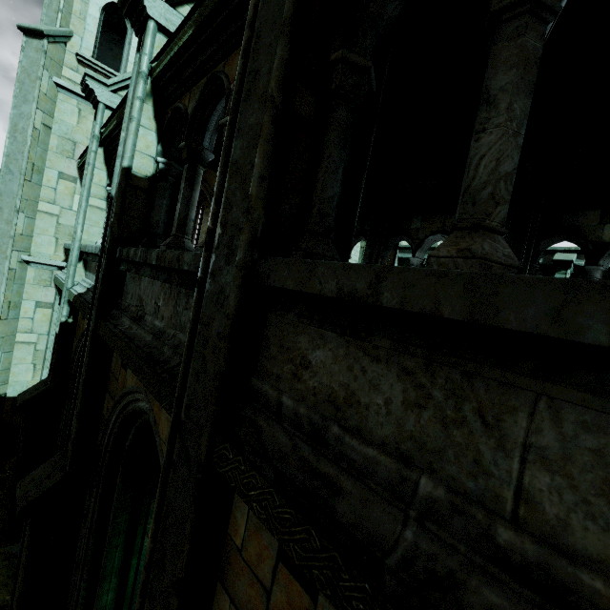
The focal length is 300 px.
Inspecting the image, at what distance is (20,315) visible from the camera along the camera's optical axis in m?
8.36

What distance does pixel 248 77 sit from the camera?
1811mm

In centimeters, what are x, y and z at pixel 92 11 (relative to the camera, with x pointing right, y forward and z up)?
(-583, 838, 806)

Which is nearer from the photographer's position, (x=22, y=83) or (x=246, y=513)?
(x=246, y=513)

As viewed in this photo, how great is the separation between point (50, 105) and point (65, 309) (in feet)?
19.5

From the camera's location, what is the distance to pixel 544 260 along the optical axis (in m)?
14.6

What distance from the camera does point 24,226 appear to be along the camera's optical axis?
798 cm

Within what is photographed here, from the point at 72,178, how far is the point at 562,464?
1142 centimetres

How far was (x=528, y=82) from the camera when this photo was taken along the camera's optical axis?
1179 millimetres

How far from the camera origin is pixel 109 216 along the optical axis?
4.15m

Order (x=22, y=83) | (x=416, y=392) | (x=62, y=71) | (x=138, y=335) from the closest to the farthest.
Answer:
1. (x=416, y=392)
2. (x=138, y=335)
3. (x=22, y=83)
4. (x=62, y=71)

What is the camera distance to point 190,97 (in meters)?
3.54

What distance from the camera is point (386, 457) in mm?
1126

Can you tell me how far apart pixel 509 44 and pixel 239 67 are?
1413 mm

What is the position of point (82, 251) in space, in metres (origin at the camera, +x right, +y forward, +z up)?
(-4.42, 6.05, 1.07)

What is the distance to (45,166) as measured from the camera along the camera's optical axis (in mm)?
8227

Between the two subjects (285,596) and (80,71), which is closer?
(285,596)

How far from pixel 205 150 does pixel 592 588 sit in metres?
4.07

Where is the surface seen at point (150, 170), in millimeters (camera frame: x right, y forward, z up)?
(-2075, 4086, 1807)

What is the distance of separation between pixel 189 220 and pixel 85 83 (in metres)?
5.02

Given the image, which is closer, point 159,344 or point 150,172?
point 159,344

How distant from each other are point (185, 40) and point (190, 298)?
107 inches

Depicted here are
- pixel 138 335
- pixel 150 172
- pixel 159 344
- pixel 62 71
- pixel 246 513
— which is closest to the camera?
pixel 246 513
